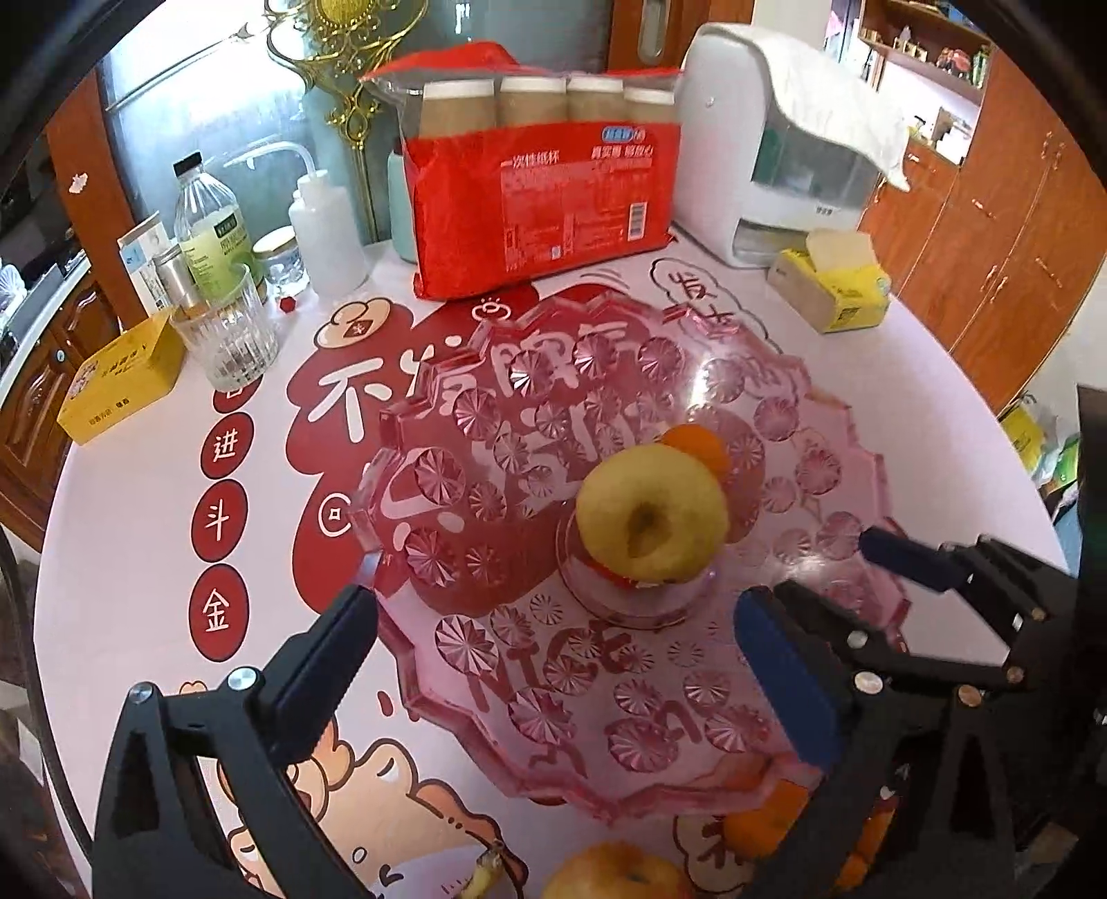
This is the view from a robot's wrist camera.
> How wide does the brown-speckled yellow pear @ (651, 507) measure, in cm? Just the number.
6.9
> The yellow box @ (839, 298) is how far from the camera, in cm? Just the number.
33.4
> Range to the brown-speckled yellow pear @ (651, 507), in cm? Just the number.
18.9
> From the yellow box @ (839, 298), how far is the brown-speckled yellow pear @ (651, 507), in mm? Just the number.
345
